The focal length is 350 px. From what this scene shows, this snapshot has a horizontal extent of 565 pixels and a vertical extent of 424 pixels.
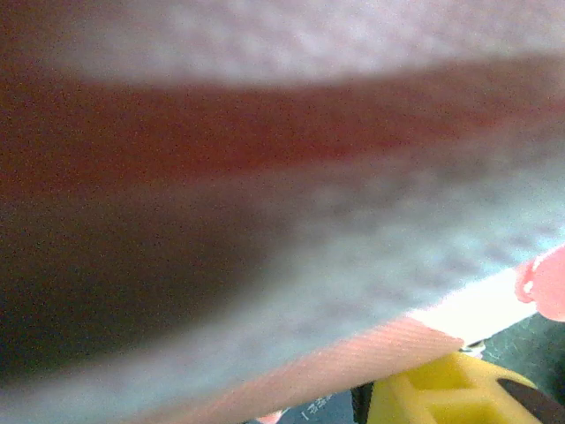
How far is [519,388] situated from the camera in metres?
0.06

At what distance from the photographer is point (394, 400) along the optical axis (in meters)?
0.06

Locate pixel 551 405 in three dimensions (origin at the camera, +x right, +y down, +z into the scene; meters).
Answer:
(0.044, 0.031, 0.056)

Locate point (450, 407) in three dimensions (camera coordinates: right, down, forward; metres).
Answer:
(0.029, 0.033, 0.058)

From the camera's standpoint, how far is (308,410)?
0.17 metres

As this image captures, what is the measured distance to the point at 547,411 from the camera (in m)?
0.05

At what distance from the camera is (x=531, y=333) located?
203 mm

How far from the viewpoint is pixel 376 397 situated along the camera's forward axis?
6.5 cm

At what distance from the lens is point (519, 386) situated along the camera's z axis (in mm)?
60

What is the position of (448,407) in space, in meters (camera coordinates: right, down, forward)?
(0.029, 0.033, 0.058)

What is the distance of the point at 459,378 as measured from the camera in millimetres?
64

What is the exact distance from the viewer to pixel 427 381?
6.9 cm
